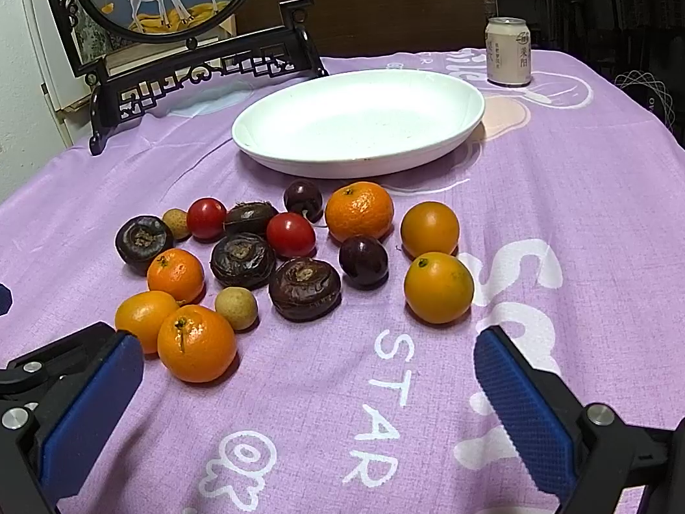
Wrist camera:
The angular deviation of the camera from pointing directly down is 50°.
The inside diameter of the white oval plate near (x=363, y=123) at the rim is 24.4 cm.
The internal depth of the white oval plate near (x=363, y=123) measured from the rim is 3.0 cm.
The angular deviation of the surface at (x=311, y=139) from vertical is 89°.
